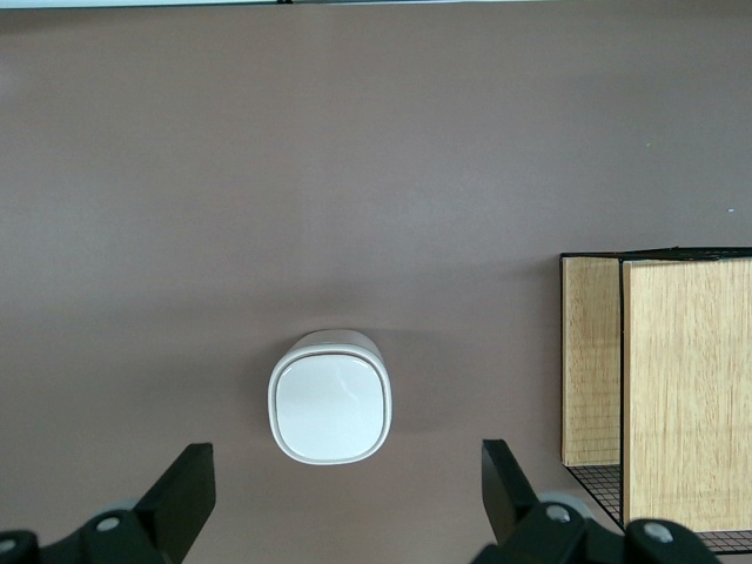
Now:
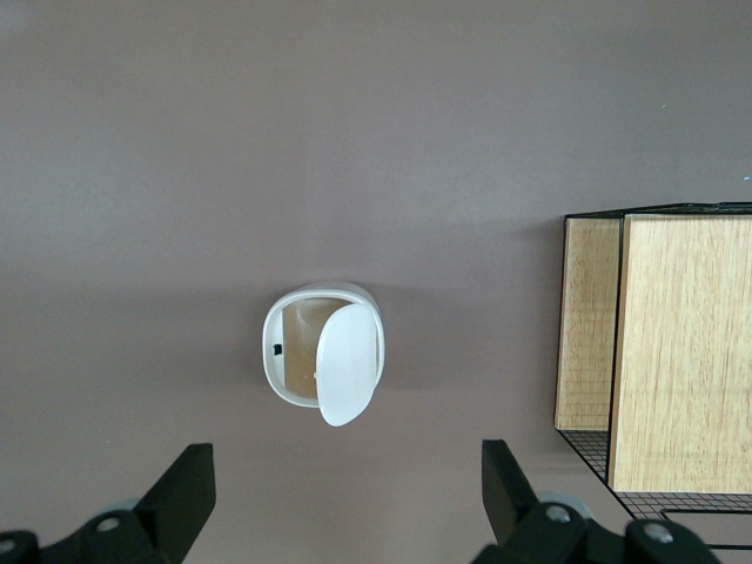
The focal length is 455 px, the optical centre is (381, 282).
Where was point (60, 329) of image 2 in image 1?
[54, 392]
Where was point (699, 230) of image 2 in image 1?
[696, 274]
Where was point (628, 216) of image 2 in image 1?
[627, 263]
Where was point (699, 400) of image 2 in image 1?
[707, 439]
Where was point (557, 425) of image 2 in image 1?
[565, 462]
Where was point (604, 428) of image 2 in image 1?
[612, 462]
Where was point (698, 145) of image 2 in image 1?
[684, 180]
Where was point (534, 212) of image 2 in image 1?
[530, 251]
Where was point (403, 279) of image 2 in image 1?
[404, 324]
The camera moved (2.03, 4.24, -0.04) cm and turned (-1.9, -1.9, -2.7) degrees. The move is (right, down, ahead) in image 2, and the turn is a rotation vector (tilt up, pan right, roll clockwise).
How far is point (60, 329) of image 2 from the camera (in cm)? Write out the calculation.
In image 1: (54, 392)
Lens distortion: small
Without the rotation = (54, 392) rotated by (1.9, 1.9, 2.7) degrees = (74, 359)
Disparity in y = 359 - 329 = 30 px
Pixels from centre = 359 - 282 = 77 px
Depth = (focal length · move down - pixels from centre · move ahead) / disparity = (455 · 4.24 - 77 · (-0.04)) / 30 = (1929.2 - (-3.08)) / 30 = 1932.28 / 30 = 64.4 cm
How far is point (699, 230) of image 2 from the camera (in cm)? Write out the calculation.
In image 1: (696, 274)
Lens distortion: small
Without the rotation = (696, 274) rotated by (1.9, 1.9, 2.7) degrees = (719, 274)
Disparity in y = 274 - 230 = 44 px
Pixels from centre = 274 - 282 = -8 px
Depth = (focal length · move down - pixels from centre · move ahead) / disparity = (455 · 4.24 - (-8) · (-0.04)) / 44 = (1929.2 - 0.32) / 44 = 1928.88 / 44 = 43.8 cm
